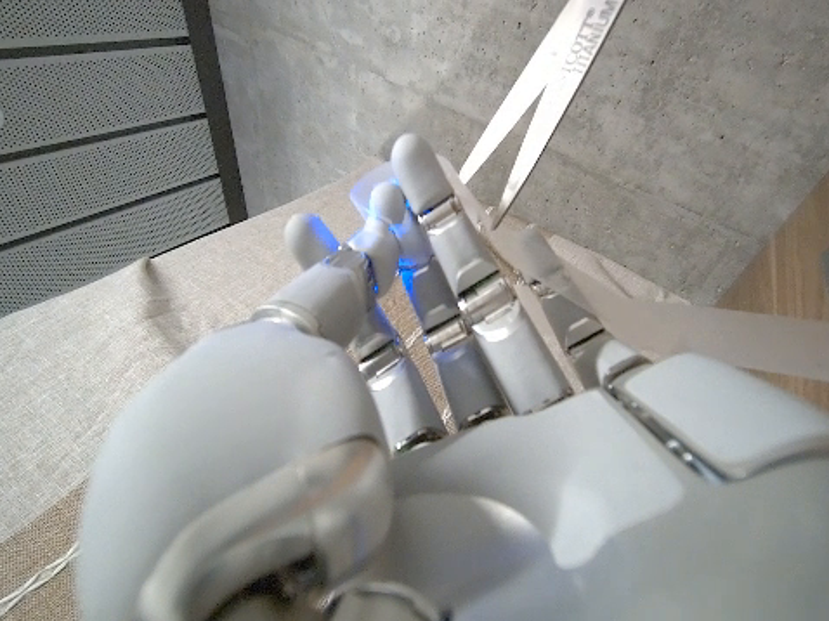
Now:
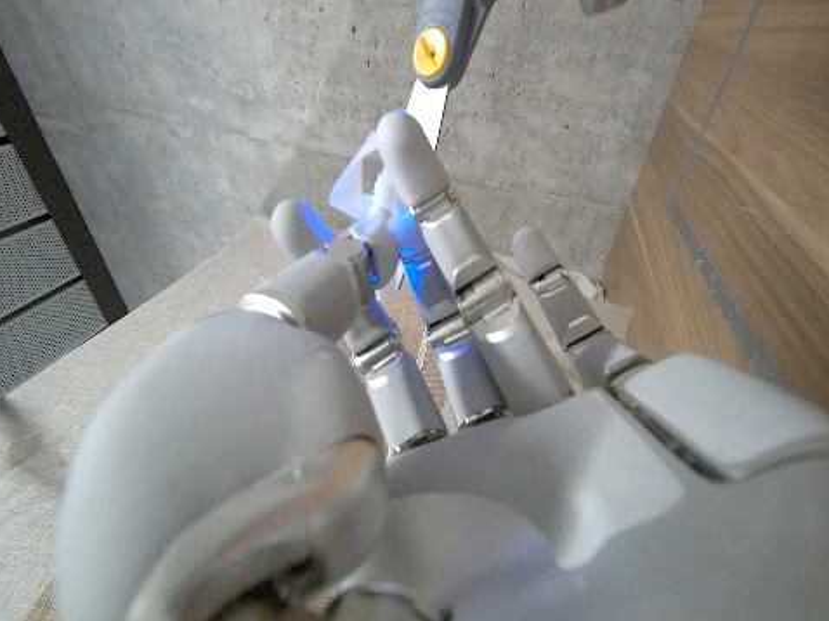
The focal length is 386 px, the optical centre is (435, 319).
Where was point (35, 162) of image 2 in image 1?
[204, 64]
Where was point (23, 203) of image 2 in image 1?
[188, 100]
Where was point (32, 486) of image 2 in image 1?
[157, 339]
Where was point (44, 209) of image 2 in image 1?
[203, 108]
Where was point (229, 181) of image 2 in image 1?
[358, 117]
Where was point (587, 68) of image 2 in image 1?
[768, 74]
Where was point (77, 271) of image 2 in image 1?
[215, 169]
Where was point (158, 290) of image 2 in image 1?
[275, 204]
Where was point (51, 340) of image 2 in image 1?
[185, 223]
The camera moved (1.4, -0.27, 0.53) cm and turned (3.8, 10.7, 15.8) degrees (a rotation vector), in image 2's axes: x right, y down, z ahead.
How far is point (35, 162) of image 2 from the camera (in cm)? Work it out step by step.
In image 1: (204, 64)
Lens distortion: small, but non-square pixels can throw off triangulation
Depth by eye ≈ 106.3 cm
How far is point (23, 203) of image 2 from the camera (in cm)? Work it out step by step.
In image 1: (188, 100)
Lens distortion: small, but non-square pixels can throw off triangulation
Depth by eye ≈ 106.2 cm
